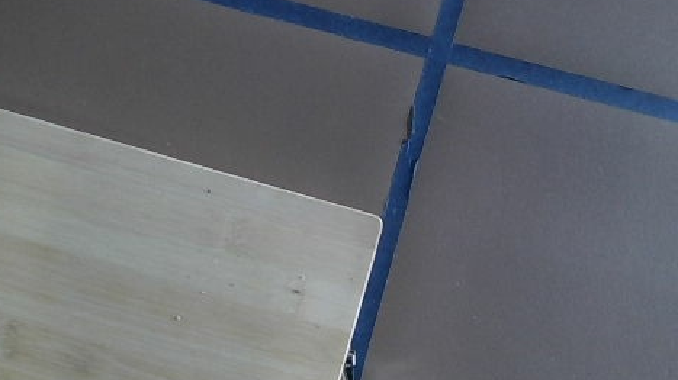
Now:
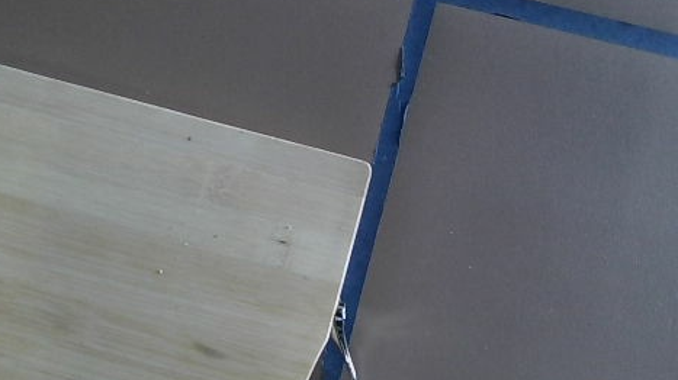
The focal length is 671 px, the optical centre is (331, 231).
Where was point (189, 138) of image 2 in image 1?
[208, 190]
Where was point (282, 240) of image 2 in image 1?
[296, 289]
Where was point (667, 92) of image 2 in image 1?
[664, 153]
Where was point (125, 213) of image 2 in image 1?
[145, 261]
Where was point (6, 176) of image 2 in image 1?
[31, 223]
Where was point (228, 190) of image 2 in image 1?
[245, 241]
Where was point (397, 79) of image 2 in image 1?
[407, 136]
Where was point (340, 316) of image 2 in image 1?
[350, 363]
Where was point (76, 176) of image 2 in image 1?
[98, 224]
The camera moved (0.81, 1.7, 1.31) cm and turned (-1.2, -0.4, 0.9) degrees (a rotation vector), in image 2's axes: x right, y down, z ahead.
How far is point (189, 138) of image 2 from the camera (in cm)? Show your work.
Match in image 1: (208, 190)
Lens distortion: small
Without the rotation = (208, 190) rotated by (1.2, 0.4, -0.9) degrees = (212, 178)
Shift in y = 178 - 138 = 40 px
Pixels from centre = 178 - 231 = -53 px
Depth = (focal length × move down - pixels from centre × move ahead) / shift = (671 × 1.7 - (-53) × 1.31) / 40 = (1140.7 - (-69.43)) / 40 = 1210.13 / 40 = 30.3 cm
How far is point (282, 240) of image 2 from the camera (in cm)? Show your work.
Match in image 1: (296, 289)
Lens distortion: small
Without the rotation = (296, 289) rotated by (1.2, 0.4, -0.9) degrees = (302, 275)
Shift in y = 275 - 240 = 35 px
Pixels from centre = 275 - 231 = 44 px
Depth = (focal length × move down - pixels from centre × move ahead) / shift = (671 × 1.7 - 44 × 1.31) / 35 = (1140.7 - 57.64) / 35 = 1083.06 / 35 = 30.9 cm
